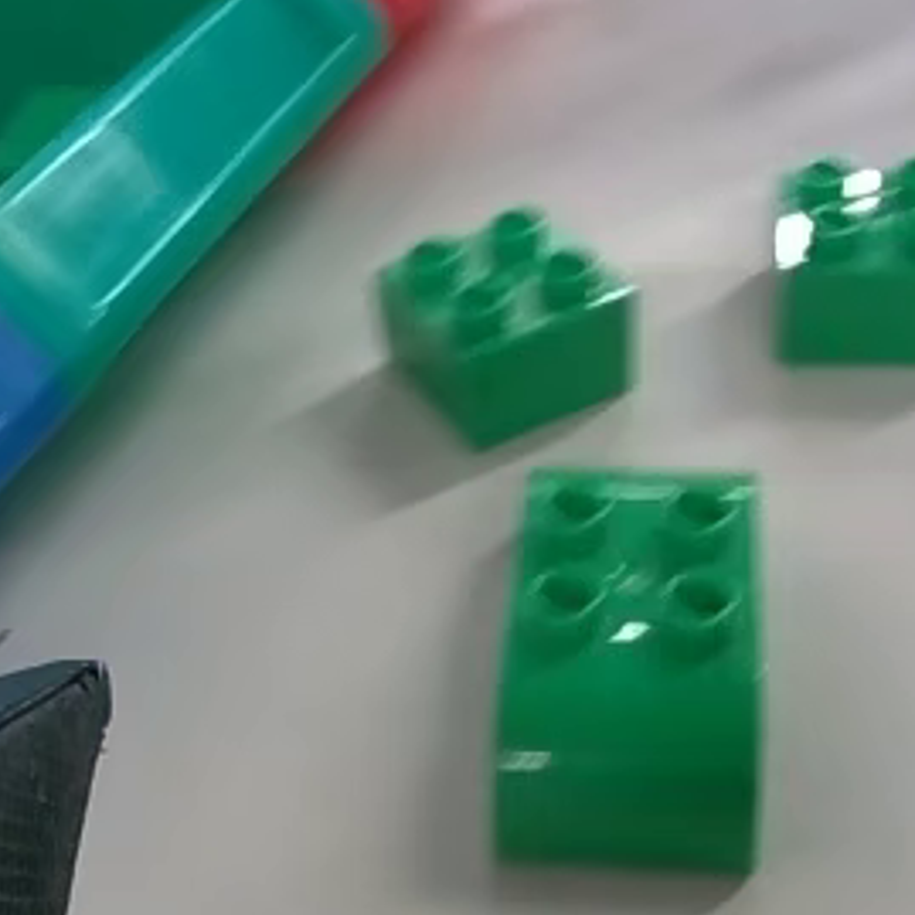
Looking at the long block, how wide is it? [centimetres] 2.9 cm.
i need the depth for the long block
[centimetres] 15.5 cm.
